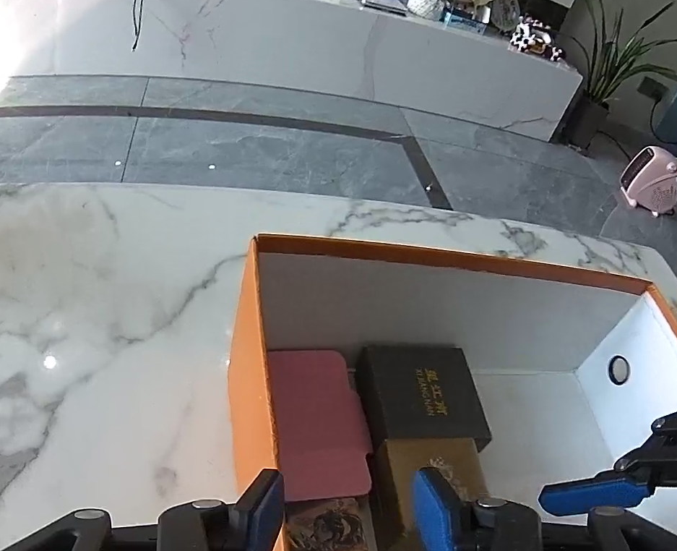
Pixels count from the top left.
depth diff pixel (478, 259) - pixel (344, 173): -103 centimeters.
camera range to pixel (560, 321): 37 centimeters.
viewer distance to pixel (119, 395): 31 centimeters.
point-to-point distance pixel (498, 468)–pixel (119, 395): 26 centimeters.
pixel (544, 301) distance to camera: 35 centimeters.
